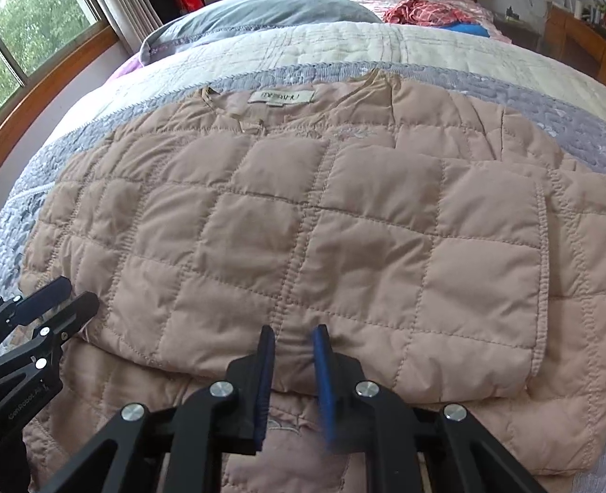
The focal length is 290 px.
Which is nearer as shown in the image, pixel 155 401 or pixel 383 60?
pixel 155 401

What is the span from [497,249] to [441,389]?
0.07 metres

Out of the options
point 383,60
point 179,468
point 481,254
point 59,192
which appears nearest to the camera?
point 179,468

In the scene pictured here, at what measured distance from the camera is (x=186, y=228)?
0.15m

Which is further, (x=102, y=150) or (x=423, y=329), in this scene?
(x=102, y=150)

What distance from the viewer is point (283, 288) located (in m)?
0.13

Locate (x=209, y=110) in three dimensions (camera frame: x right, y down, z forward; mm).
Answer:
(-87, -129, 240)

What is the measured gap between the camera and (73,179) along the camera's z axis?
0.21 metres

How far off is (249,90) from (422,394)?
0.944 ft

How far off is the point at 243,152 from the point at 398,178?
0.09m

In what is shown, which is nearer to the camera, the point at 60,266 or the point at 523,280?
the point at 523,280

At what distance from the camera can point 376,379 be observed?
0.11 metres

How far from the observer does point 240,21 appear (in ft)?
1.96

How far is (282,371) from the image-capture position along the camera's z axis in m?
0.12

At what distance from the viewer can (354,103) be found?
0.21 m

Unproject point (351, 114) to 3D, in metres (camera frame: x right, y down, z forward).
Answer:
(0.038, -0.102, 0.204)

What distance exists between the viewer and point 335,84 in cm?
23.6

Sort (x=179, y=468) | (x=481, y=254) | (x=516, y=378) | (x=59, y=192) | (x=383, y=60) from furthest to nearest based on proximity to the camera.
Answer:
(x=383, y=60), (x=59, y=192), (x=481, y=254), (x=516, y=378), (x=179, y=468)

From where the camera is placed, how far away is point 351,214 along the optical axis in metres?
0.14

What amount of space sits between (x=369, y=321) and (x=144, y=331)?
0.379 feet

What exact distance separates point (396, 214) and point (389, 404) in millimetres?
90

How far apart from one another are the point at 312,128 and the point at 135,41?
183.5cm

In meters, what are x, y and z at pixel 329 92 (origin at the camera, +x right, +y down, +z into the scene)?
(0.024, -0.136, 0.228)
